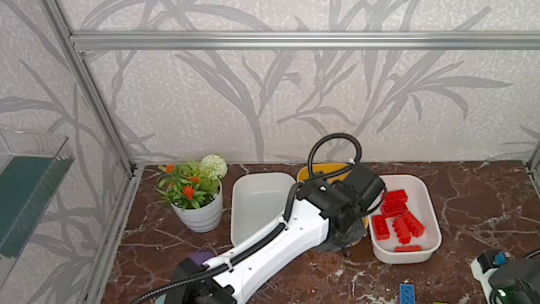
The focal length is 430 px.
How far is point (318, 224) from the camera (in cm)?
59.6
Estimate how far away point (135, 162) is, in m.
1.262
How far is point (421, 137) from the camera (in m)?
1.212
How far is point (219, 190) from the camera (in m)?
1.029
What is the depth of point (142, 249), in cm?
105.9
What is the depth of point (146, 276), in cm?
100.1
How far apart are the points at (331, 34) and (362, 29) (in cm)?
7.2
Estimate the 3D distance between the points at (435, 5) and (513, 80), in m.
0.301
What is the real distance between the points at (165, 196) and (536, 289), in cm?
77.6
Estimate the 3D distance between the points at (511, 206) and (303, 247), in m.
0.779
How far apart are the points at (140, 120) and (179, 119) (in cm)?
10.6
